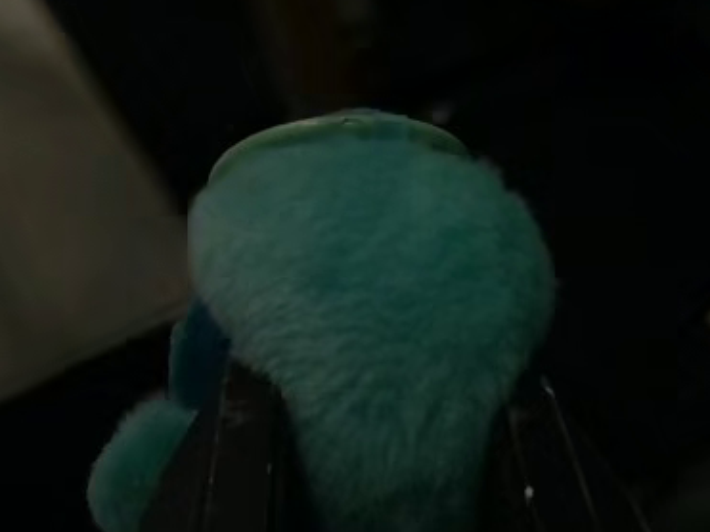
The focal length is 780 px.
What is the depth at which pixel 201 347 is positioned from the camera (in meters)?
0.104

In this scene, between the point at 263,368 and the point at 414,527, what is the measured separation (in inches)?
0.89

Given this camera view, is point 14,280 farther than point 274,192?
Yes

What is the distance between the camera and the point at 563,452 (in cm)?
7.9

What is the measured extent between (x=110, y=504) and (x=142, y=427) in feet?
0.035

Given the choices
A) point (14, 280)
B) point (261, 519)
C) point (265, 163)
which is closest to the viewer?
point (261, 519)

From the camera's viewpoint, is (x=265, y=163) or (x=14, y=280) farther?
(x=14, y=280)

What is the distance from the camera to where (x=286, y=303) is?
0.279ft

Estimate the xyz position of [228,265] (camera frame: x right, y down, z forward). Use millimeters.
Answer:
(-15, 0, 93)

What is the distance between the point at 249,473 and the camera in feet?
0.246

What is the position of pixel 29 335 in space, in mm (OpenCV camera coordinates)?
(-362, 77, 856)

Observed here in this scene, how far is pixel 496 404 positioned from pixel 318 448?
19 mm

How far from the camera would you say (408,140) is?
99 millimetres

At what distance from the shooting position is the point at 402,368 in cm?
8.0

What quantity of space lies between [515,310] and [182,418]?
0.049 m

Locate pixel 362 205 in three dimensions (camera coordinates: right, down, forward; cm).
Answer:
(0.1, -0.7, 9.0)

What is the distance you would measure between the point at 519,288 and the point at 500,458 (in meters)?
0.018

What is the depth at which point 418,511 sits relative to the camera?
0.079 meters

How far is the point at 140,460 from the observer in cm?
10.2

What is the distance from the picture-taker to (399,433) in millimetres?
78

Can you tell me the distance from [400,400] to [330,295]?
0.044 ft

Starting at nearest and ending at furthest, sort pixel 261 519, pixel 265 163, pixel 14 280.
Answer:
1. pixel 261 519
2. pixel 265 163
3. pixel 14 280
